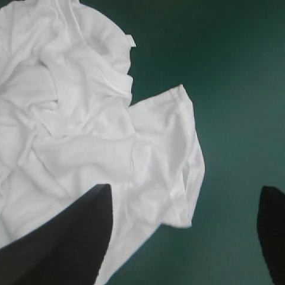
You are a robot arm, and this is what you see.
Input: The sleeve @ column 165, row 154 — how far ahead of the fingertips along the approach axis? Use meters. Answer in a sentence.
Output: The forward distance from the fingertips along the tool axis to the sleeve @ column 165, row 154 is 0.202m.
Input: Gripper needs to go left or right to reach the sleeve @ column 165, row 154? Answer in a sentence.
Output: With respect to the fingers, the sleeve @ column 165, row 154 is located on the left.
